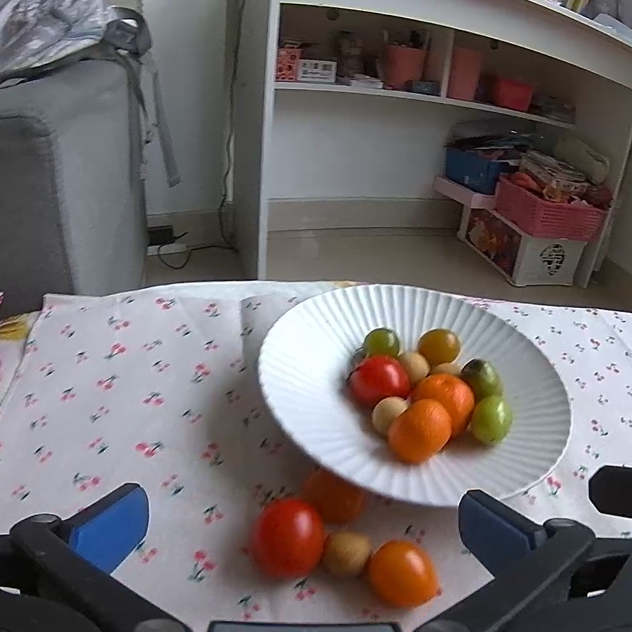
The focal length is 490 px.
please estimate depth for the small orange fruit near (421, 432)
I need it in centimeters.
26.7 centimeters
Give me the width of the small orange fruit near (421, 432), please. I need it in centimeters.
3.9 centimeters
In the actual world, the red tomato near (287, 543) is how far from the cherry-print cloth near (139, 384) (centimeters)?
18.1 centimeters
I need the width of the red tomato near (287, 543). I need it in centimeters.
3.5 centimeters
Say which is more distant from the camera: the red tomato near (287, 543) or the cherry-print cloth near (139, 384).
The cherry-print cloth
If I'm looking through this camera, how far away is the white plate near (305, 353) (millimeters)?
338 millimeters
